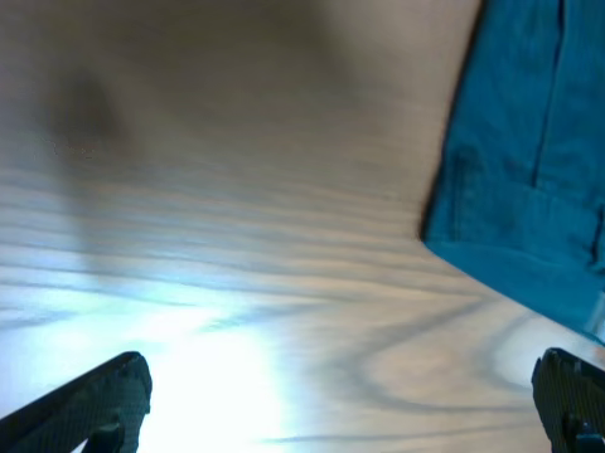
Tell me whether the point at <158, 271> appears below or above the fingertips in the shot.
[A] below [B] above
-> B
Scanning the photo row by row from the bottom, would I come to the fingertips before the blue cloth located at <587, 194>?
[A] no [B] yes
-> B
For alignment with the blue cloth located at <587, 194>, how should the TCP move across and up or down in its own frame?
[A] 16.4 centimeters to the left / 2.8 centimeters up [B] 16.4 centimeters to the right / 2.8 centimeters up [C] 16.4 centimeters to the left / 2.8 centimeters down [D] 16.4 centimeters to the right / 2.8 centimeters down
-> D
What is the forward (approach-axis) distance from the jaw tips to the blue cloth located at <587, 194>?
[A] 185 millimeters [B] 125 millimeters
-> A
